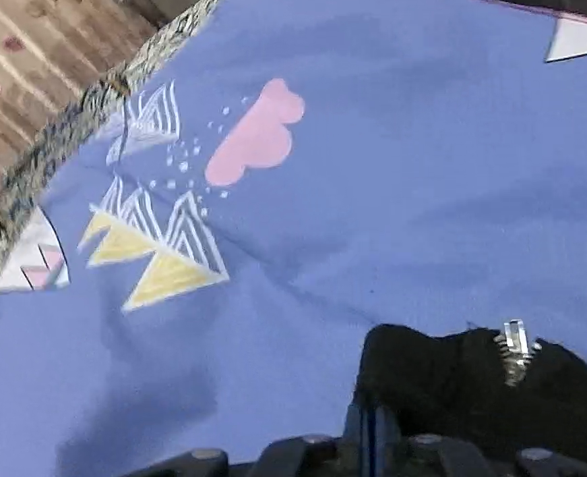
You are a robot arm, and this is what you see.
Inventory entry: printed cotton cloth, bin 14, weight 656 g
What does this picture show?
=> A gripper is close to a black fabric item with a metal zip, lying on a blue cloth printed with a pink cloud and white and yellow triangles.
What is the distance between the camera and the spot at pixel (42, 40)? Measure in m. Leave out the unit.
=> 1.068
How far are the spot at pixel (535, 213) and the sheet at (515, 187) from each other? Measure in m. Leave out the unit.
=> 0.019
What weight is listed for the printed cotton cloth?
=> 656 g
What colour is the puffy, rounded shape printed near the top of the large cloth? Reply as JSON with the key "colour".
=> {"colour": "pink"}
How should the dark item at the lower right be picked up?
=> Pinch a fold of the soft black fabric, keeping clear of the metal zip.
